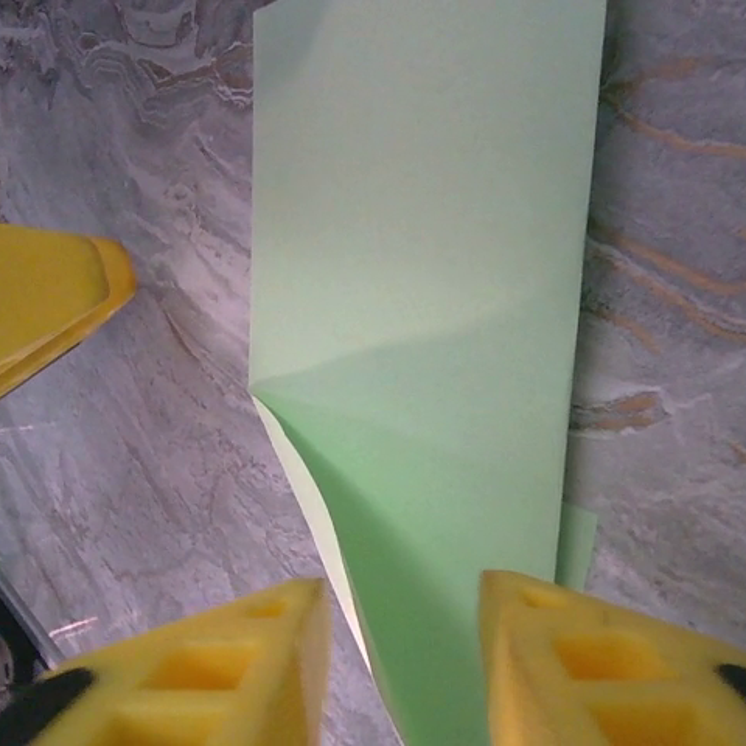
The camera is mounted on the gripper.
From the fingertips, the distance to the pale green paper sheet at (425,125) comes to four inches.
